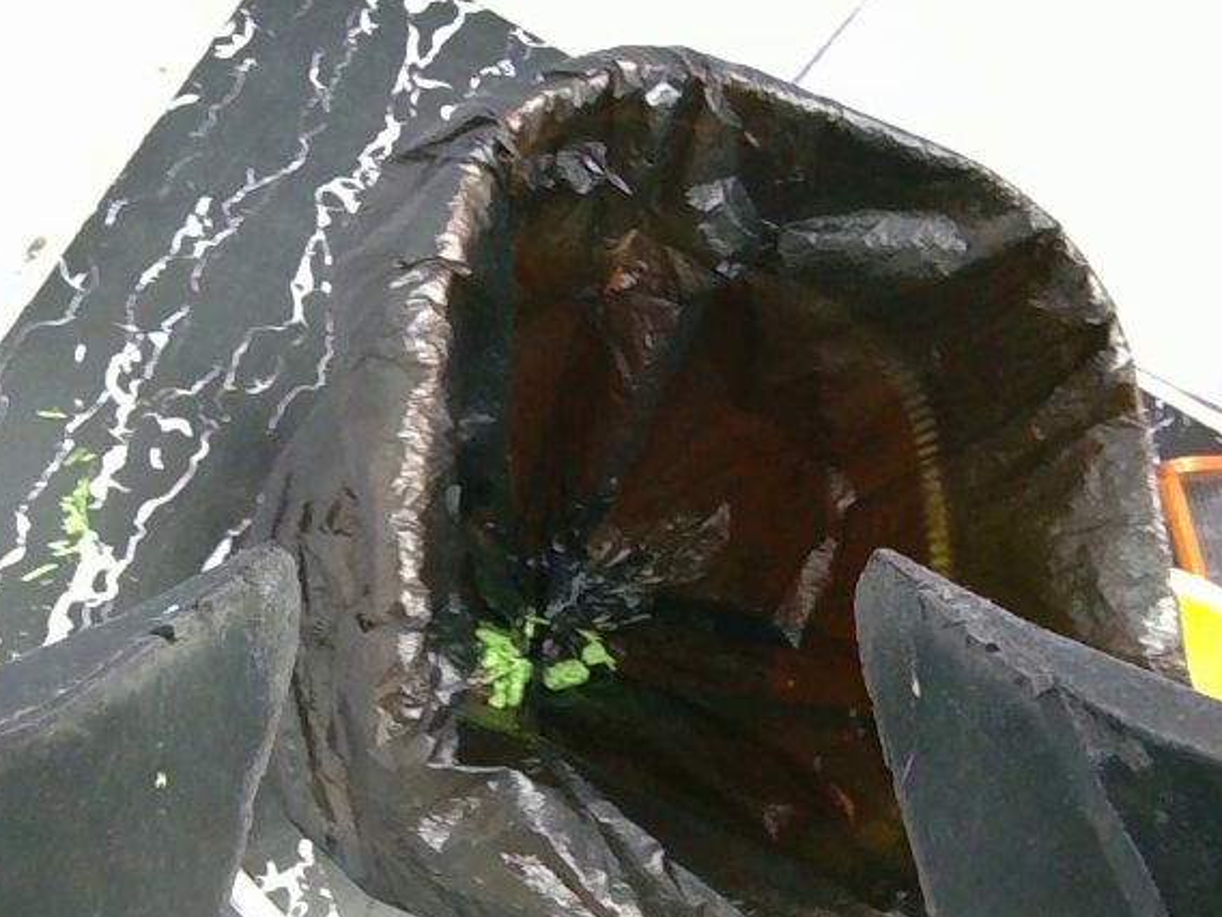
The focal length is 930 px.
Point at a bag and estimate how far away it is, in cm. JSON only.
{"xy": [730, 349], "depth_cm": 41.0}
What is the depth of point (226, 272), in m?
0.529
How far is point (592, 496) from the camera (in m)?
0.443
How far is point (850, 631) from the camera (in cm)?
40.6
